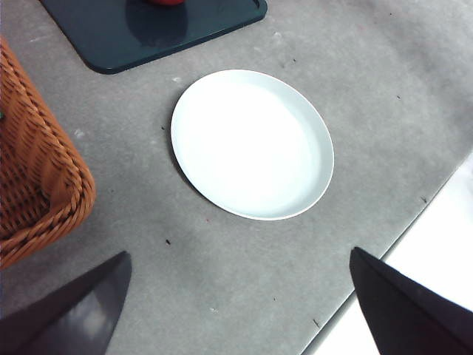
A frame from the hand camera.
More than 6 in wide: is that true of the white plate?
Yes
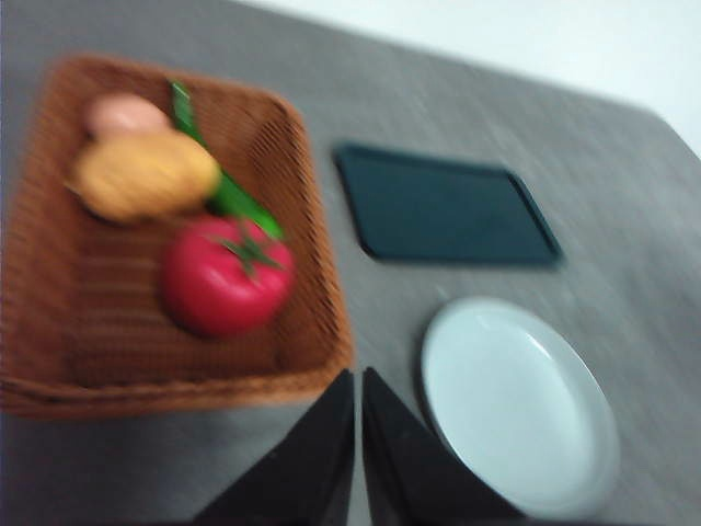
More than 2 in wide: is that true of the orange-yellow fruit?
Yes
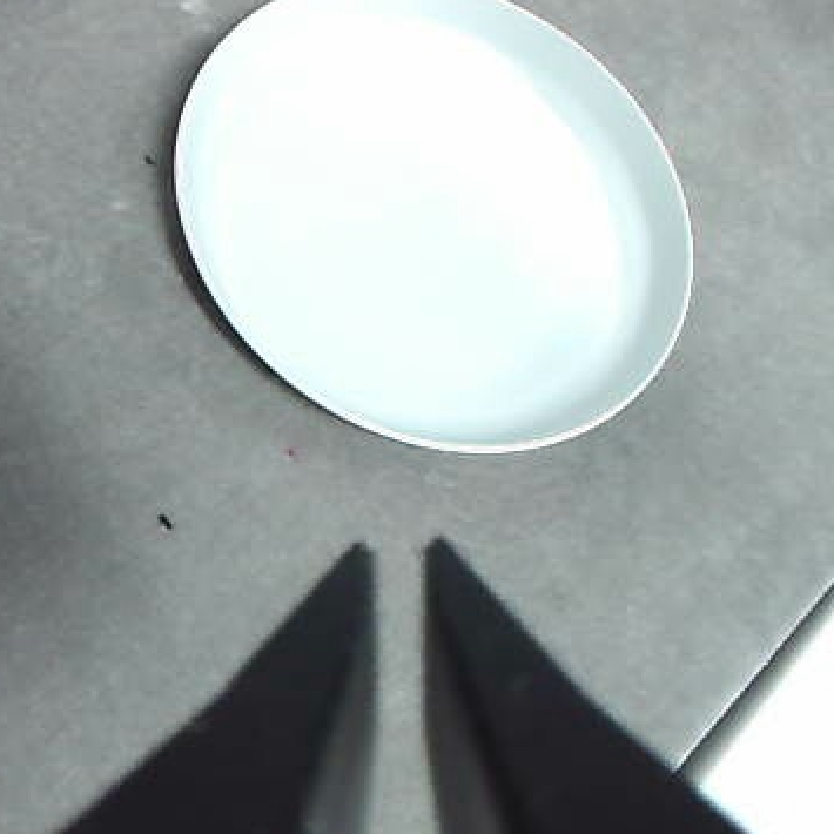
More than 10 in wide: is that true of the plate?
No
